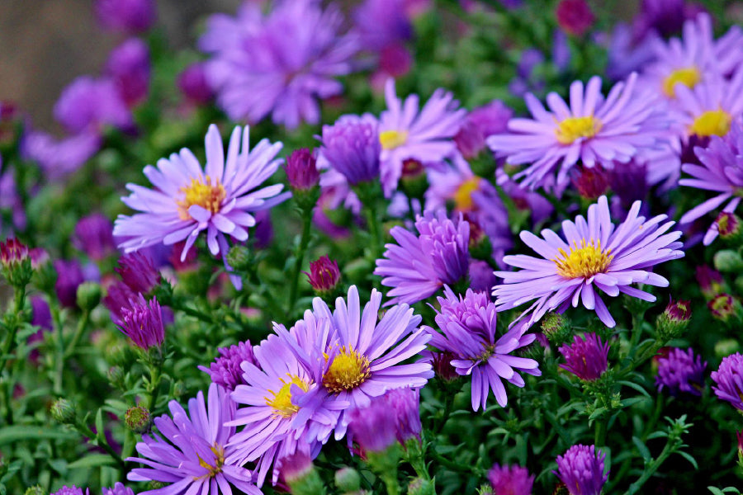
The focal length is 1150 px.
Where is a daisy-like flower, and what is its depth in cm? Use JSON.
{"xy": [589, 262], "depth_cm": 19.7}
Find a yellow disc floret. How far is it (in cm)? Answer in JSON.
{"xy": [583, 260], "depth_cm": 19.8}
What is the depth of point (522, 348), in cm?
19.5
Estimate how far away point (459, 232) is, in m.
0.206
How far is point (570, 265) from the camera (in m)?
0.198
